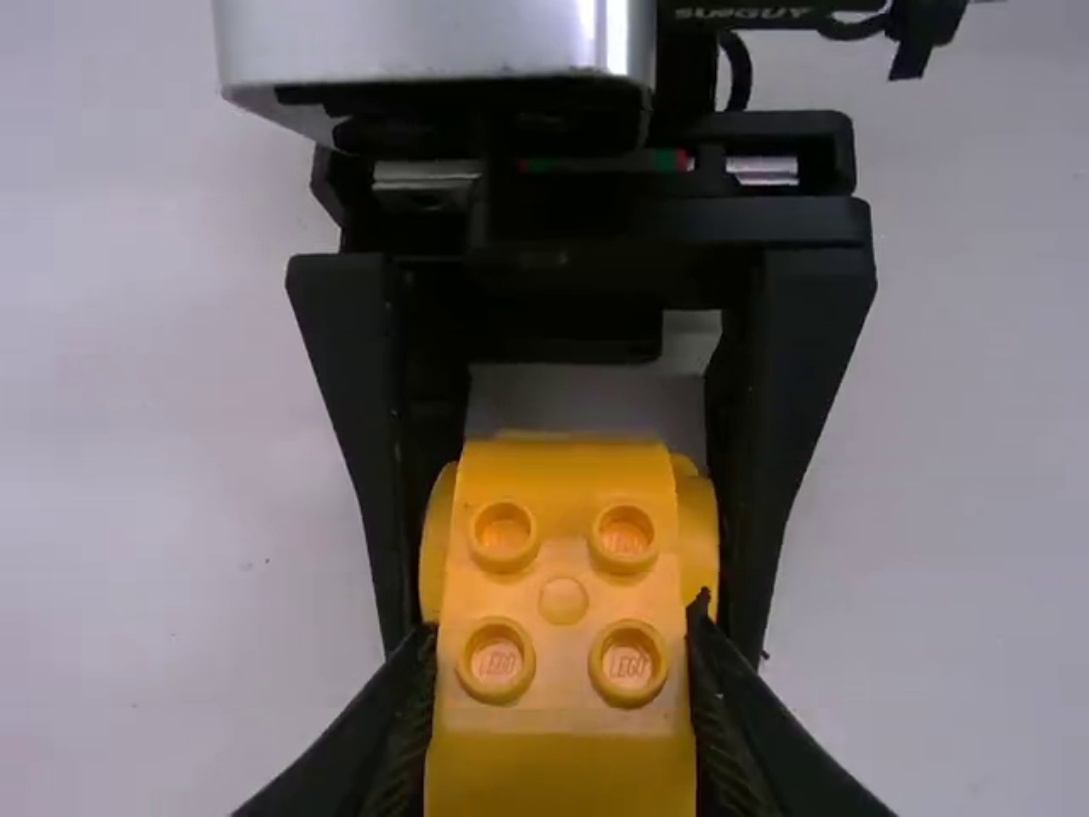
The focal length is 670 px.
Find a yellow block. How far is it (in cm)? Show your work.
Position in the image: (569, 552)
Edge pixels: (439, 626), (684, 626)
Size in pixels = 684 - 439 = 245 px
Real size ≈ 3.2 cm
Depth = focal length · real size / size in pixels = 670 · 3.2 / 245 = 8.8 cm
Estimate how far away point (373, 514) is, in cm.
12.3
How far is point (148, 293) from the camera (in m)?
0.201
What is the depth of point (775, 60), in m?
0.250
